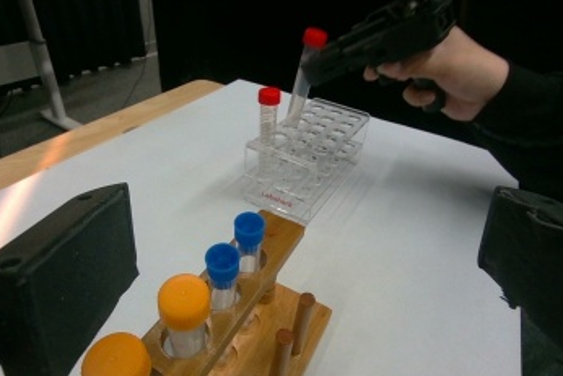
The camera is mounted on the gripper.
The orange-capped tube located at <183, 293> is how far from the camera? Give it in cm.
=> roughly 14.2 centimeters
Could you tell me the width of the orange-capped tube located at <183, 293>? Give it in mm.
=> roughly 19 millimeters
